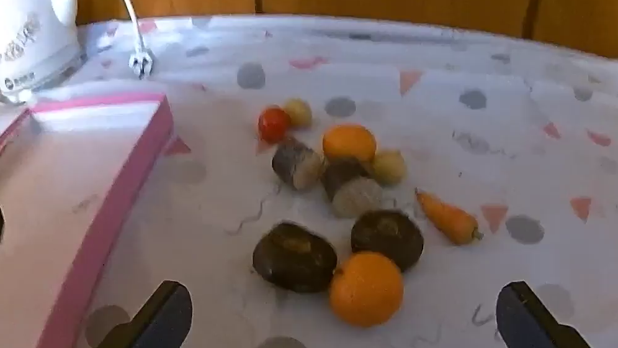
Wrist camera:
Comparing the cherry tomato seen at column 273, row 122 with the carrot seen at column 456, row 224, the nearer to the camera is the carrot.
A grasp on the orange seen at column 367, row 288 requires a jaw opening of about 38 millimetres.
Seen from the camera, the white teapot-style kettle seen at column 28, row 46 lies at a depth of 352 millimetres.
